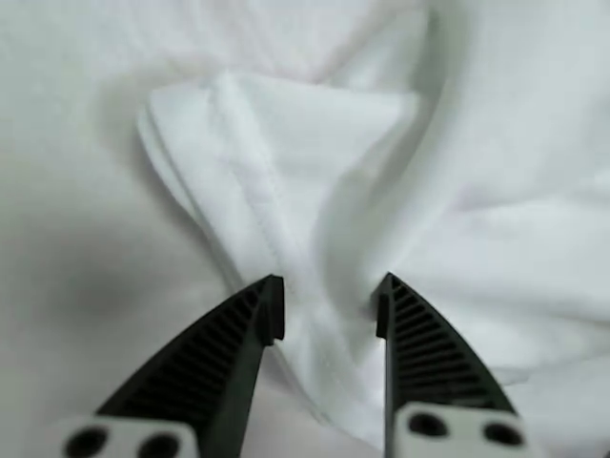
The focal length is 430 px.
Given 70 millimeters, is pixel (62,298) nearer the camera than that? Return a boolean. False
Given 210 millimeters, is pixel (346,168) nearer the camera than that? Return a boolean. True
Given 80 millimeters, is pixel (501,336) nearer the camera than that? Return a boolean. False
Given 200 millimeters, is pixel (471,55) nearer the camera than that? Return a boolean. True
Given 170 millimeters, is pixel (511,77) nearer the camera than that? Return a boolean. True
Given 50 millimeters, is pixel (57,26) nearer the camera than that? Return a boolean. False
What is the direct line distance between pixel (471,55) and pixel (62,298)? 132 millimeters.
